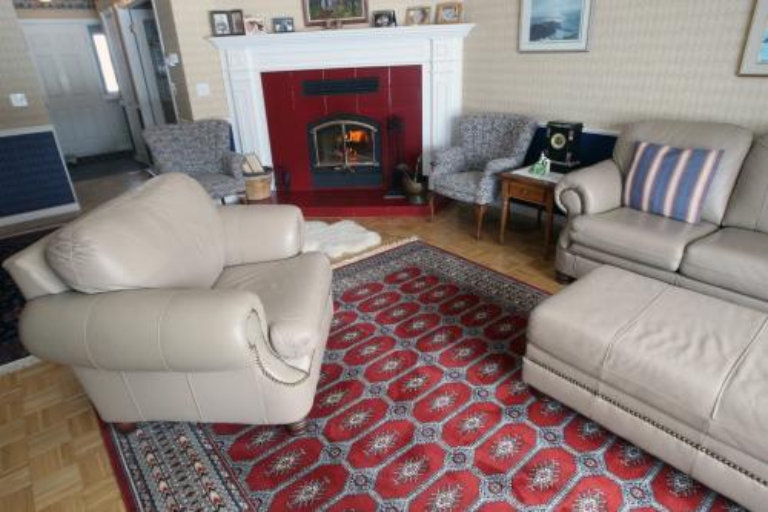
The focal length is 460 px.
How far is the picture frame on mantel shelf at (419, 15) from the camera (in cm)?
399.2
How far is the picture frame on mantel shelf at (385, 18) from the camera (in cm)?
397.9
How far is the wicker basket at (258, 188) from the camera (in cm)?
407.0
